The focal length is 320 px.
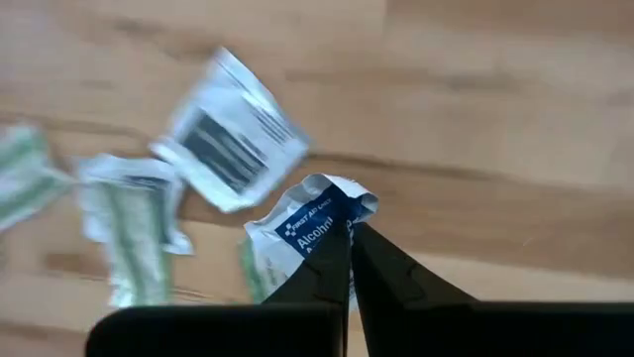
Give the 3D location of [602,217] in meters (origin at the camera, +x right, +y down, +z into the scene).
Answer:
(0.124, 0.017, 0.141)

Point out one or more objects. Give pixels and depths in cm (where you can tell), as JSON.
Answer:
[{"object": "small alcohol sachet", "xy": [316, 220]}, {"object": "green-striped strip", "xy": [131, 233], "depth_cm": 16.2}]

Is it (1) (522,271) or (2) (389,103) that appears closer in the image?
(2) (389,103)

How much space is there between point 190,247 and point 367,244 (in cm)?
11.2

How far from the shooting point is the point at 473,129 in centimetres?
13.2

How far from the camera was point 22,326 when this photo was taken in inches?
7.72

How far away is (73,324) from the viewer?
19.2 centimetres

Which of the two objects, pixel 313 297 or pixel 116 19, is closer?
pixel 313 297

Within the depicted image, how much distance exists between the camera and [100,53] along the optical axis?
13.3 cm

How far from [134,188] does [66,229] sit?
5.2 centimetres

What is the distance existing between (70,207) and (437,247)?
18.4cm

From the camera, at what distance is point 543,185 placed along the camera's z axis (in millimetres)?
138

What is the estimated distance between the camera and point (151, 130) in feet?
0.471

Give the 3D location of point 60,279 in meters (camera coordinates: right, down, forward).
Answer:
(-0.149, 0.057, 0.180)

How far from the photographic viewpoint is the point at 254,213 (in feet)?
0.504

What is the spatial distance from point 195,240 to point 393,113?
11.4 cm

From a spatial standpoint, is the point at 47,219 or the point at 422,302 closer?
the point at 422,302

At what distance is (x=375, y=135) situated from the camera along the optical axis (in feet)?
0.448
